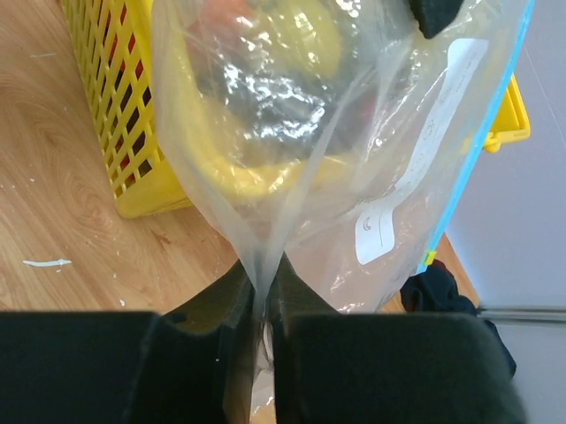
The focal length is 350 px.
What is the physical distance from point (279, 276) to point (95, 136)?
0.997ft

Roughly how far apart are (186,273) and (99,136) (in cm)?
15.9

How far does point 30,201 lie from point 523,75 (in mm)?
669

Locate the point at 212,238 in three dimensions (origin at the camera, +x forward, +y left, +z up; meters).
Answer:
(0.391, 0.077, -0.033)

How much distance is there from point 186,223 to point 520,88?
55.2 centimetres

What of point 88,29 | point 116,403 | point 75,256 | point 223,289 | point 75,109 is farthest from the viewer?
point 75,109

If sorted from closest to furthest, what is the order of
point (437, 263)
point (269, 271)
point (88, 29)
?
point (269, 271) → point (88, 29) → point (437, 263)

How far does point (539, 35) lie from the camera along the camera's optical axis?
496mm

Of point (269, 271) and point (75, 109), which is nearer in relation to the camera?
point (269, 271)

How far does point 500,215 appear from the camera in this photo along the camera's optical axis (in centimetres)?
66.0

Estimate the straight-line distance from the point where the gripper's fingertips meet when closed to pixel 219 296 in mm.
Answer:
60

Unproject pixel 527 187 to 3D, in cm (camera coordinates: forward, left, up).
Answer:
(60.7, -44.1, 4.0)

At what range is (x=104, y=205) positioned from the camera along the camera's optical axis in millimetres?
327

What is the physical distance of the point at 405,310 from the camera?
584mm

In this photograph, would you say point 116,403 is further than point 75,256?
No

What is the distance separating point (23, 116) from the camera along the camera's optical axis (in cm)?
30.0

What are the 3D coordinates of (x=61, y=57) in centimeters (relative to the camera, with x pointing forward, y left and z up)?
(32.9, 21.2, 14.7)

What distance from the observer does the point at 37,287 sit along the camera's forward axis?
11.10 inches

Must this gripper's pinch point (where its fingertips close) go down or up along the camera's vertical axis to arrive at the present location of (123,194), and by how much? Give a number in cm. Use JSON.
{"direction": "up", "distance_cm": 3.2}

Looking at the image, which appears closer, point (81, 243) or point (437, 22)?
point (437, 22)

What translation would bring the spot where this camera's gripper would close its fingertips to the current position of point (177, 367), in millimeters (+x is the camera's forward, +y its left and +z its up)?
(-106, 6, 0)

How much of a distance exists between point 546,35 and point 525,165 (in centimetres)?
20.5

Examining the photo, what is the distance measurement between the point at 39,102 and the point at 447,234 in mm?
746

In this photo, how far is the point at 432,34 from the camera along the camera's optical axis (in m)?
0.13

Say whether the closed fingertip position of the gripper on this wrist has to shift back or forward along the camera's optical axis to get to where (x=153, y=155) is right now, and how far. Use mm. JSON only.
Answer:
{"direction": "forward", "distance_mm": 63}

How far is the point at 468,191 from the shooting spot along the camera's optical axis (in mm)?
673

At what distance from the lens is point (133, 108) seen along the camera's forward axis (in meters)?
0.22
